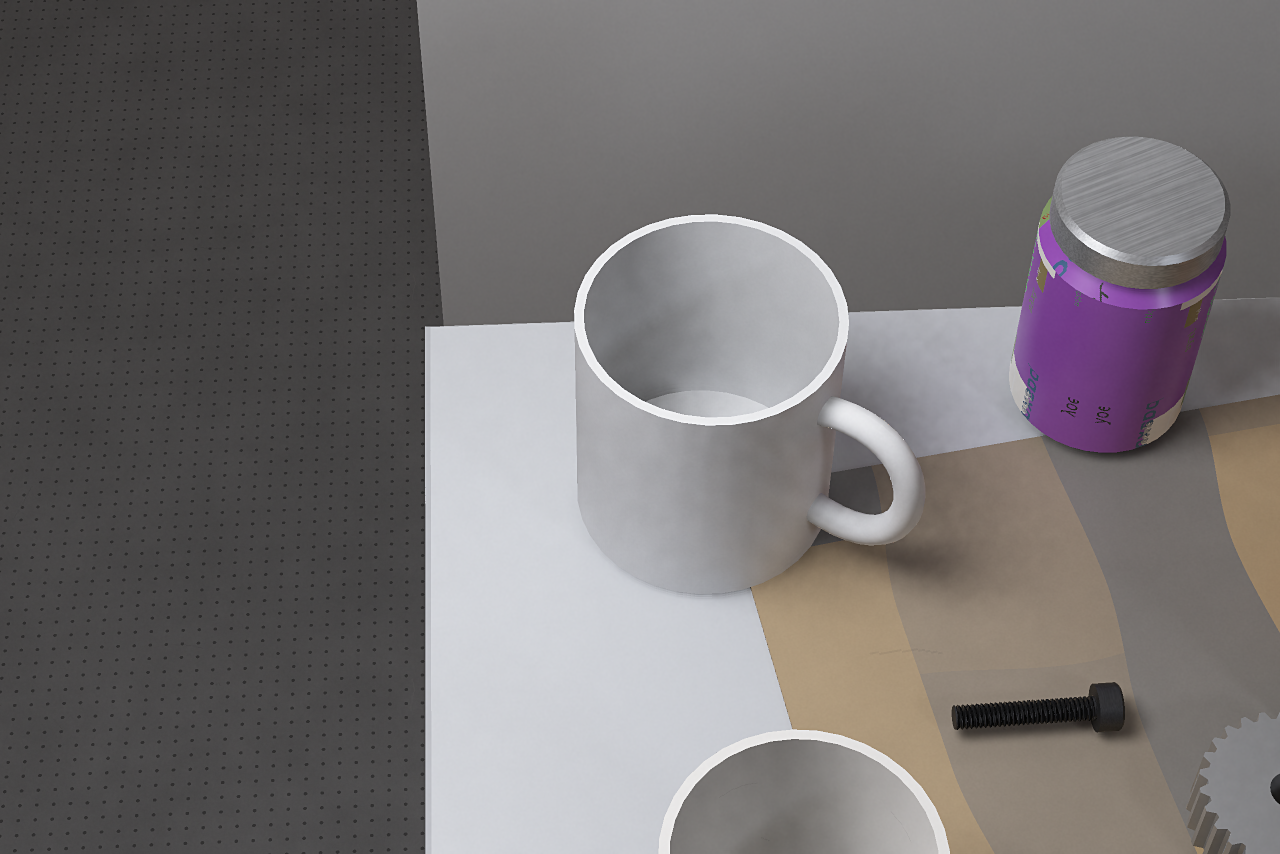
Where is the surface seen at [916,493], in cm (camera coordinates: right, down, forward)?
(8.5, 2.0, 76.0)

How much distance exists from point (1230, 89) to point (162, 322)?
827 millimetres

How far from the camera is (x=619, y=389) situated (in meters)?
0.743

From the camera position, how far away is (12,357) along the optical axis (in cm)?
172.0

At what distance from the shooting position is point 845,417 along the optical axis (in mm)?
752

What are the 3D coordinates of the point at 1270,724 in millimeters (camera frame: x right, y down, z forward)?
(193, 91, 754)

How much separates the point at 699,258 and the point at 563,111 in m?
0.412

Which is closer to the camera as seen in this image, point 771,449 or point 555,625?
point 771,449

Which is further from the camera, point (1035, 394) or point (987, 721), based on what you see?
point (1035, 394)

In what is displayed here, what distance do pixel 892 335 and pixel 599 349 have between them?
127mm

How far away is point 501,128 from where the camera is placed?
3.944ft

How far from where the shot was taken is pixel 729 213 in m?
1.260

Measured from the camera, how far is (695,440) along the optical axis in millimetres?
742

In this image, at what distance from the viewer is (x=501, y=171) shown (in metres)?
1.226

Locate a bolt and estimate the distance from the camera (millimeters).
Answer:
(1091,707), 771 millimeters

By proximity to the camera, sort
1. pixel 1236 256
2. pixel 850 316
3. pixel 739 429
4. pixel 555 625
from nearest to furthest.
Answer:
pixel 739 429, pixel 555 625, pixel 850 316, pixel 1236 256

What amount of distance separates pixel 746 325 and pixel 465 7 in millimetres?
373

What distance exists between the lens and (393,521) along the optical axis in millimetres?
1638

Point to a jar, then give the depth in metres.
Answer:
(1119, 293), 0.777 metres
